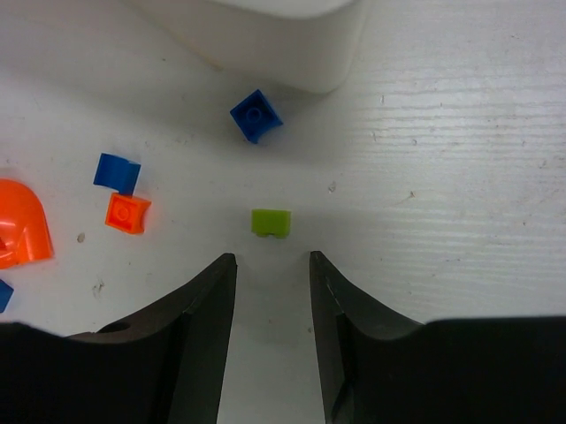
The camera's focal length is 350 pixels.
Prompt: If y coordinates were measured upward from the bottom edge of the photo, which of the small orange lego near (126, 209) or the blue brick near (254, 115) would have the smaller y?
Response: The small orange lego

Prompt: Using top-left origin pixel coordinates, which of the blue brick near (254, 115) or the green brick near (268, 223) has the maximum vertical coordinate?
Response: The green brick

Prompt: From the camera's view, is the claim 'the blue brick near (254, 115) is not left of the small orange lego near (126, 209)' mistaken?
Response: No

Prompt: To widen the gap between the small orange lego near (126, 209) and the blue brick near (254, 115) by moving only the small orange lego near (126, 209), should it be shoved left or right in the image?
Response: Left

